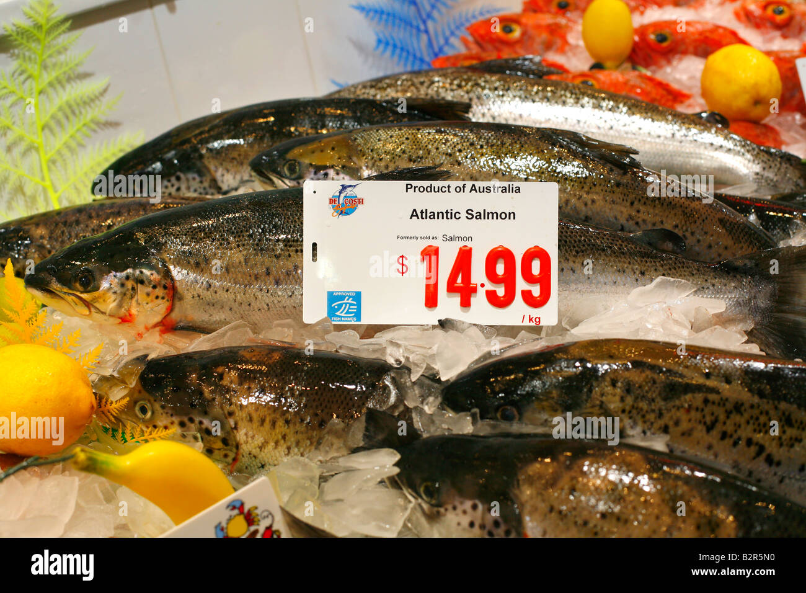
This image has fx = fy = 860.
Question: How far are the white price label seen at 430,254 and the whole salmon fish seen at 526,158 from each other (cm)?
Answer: 12.8cm

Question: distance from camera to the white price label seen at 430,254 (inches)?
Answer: 25.3in

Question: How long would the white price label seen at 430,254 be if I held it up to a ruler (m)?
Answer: 0.187m

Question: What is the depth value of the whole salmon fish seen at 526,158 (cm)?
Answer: 70.2cm

